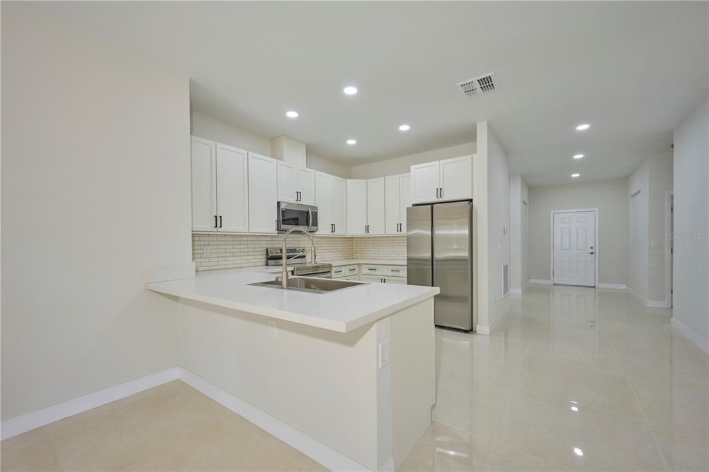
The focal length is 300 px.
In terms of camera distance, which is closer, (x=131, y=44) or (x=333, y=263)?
(x=131, y=44)

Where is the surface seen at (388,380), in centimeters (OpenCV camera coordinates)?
(17, 73, 150)

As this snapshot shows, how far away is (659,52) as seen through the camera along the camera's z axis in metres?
2.42

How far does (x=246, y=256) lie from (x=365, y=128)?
7.77 feet

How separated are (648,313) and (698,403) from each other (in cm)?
356

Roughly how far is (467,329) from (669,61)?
10.8 feet

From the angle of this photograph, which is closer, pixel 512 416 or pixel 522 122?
pixel 512 416

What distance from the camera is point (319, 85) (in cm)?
292

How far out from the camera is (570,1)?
6.18 feet

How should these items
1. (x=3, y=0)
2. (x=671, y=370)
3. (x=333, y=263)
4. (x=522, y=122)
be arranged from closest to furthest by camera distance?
(x=3, y=0) < (x=671, y=370) < (x=522, y=122) < (x=333, y=263)

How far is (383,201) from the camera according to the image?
5.21 meters

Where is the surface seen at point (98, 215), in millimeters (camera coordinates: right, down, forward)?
(-1898, -152, 2215)

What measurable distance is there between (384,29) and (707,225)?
155 inches

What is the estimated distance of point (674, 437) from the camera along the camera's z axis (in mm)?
1829

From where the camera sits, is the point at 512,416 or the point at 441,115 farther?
the point at 441,115

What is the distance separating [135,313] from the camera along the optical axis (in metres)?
2.42

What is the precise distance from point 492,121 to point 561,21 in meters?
1.78

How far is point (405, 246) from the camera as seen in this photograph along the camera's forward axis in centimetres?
542

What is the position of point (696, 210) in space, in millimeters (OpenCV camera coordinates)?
(3904, -296, 3404)

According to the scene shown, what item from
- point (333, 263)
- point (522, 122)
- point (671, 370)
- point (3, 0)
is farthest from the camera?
point (333, 263)

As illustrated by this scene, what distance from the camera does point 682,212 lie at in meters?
3.78

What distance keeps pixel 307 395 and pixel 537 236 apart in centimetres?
868

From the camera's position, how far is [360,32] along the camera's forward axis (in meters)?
2.17
